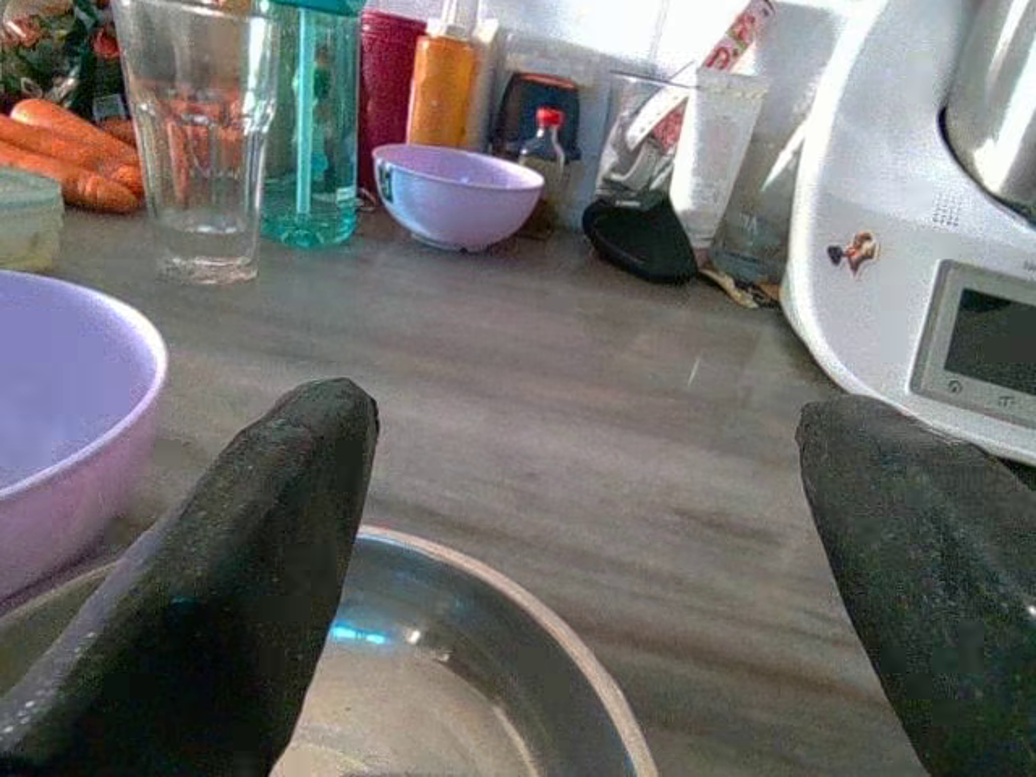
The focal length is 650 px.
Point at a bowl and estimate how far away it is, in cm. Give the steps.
Location: (462, 201)
Endpoints: (377, 184), (530, 214)
Size in pixels = sqrt((530 - 377)**2 + (214 - 184)**2) = 156 px
True size ~ 12.2 cm
Distance from the camera = focal length * true size / size in pixels = 650 * 12.2 / 156 = 50.8 cm
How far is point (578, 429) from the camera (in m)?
0.324
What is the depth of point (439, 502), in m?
0.256
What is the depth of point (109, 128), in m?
0.599
